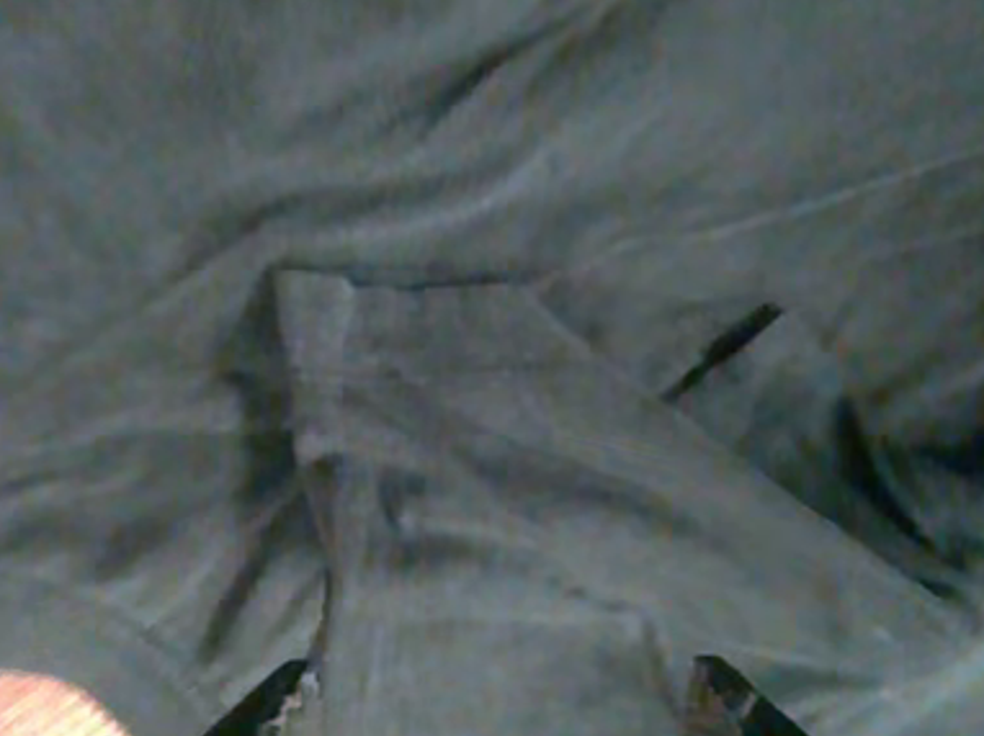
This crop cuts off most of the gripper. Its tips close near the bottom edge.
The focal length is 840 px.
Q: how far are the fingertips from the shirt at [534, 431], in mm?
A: 127
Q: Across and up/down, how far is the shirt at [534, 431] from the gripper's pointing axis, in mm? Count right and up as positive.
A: 6, -30
